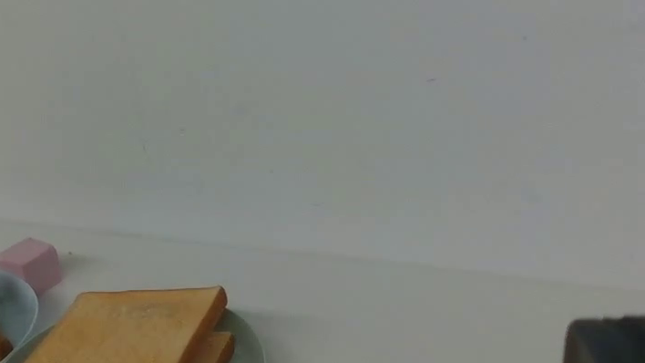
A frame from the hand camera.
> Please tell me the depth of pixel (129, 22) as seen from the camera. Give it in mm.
About 676 millimeters
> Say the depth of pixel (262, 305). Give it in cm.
About 67 centimeters
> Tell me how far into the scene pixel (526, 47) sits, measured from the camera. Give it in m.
About 0.60 meters
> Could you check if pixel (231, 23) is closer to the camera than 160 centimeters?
Yes
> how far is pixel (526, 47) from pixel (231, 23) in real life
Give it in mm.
About 226 millimeters
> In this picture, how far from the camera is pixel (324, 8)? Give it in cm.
About 63 centimeters
